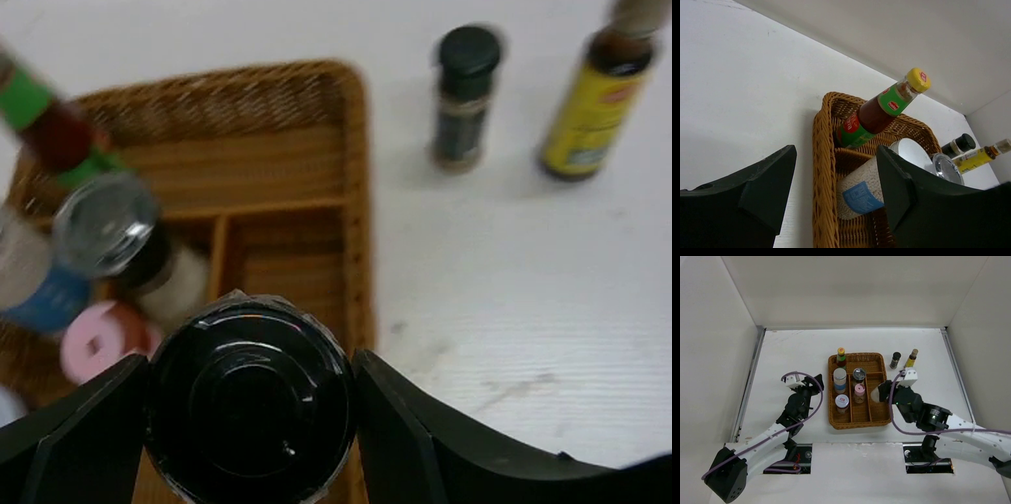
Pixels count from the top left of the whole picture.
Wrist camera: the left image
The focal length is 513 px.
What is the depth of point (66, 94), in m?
0.533
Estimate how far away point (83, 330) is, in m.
0.283
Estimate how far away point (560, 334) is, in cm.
33.2
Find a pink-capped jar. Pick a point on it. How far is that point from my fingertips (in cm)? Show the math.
Where the fingertips would meet: pixel (249, 363), depth ~ 14.9 cm
Pink-capped jar: pixel (103, 343), depth ~ 27.8 cm
Ahead = object depth - fingertip depth = 27.8 - 14.9 = 12.9 cm
Right of the fingertips ~ -8.4 cm
Down from the fingertips ~ 0.6 cm
Straight-line distance = sqrt(ahead**2 + right**2 + down**2) = sqrt(12.9**2 + (-8.4)**2 + 0.6**2) = 15.4 cm
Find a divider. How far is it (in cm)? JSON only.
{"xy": [217, 241], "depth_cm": 35.1}
